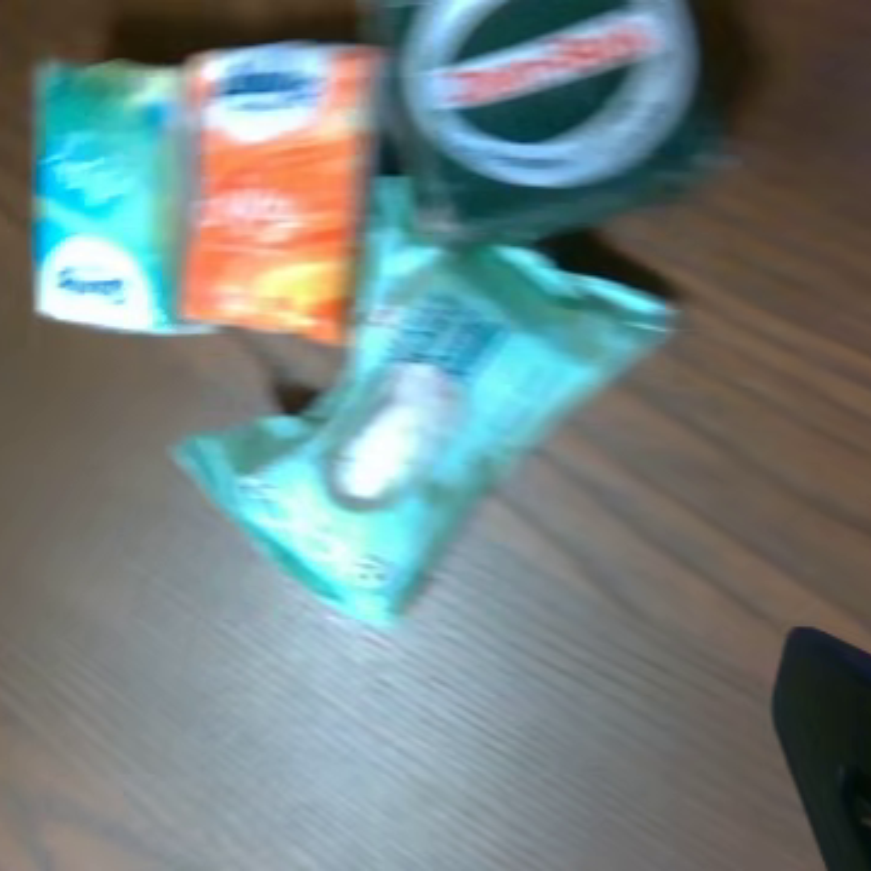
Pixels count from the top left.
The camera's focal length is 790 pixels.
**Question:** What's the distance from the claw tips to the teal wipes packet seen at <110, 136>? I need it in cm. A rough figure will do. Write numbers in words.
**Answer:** eighteen centimetres

